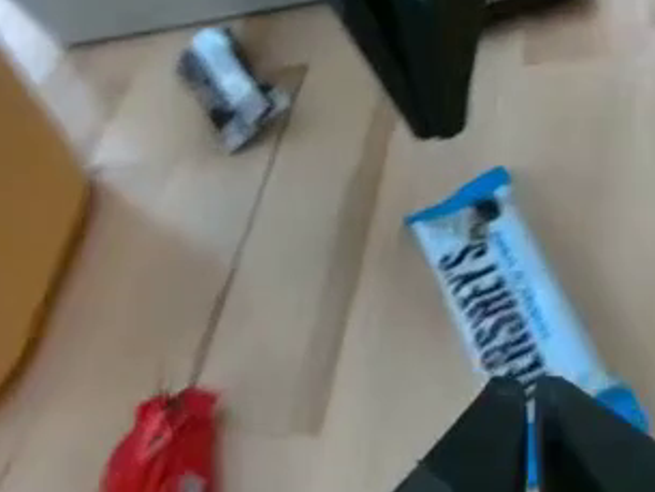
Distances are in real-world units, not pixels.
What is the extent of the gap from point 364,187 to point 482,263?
6.0 centimetres

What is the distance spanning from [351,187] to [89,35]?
0.628ft

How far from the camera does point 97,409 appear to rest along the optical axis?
21.9cm

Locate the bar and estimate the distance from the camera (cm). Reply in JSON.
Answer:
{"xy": [503, 299], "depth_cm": 17.2}

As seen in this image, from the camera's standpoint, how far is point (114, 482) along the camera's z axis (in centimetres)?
18.3

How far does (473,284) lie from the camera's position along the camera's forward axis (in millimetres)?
179

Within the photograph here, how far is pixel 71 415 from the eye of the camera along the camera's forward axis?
0.726 ft

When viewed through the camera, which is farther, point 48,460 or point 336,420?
point 48,460

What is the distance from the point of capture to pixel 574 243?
0.183 meters

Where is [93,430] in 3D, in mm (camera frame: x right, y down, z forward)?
(-66, 54, 214)

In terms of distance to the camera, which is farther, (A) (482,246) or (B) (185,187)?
(B) (185,187)

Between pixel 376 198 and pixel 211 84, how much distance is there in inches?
3.55

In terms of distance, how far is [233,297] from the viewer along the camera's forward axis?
0.224m

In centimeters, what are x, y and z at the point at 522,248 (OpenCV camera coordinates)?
(5.2, 0.0, 17.9)

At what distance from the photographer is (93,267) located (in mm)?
260

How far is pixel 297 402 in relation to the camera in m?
0.190

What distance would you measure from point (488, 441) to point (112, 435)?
15.7 centimetres

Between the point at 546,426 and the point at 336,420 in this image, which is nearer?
the point at 546,426
